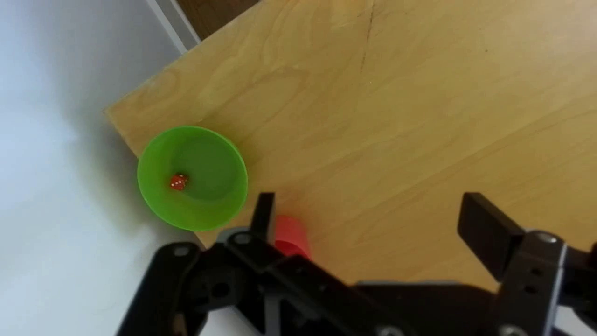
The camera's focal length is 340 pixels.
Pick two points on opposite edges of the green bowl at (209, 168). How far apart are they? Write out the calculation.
Physical size ≈ 12.0 cm
Edges: (147, 146), (239, 210)
Size in the image = √((239 − 147)² + (210 − 146)²) = 112 px
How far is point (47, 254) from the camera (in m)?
0.32
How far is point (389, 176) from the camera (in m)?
0.41
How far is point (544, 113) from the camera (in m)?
0.39
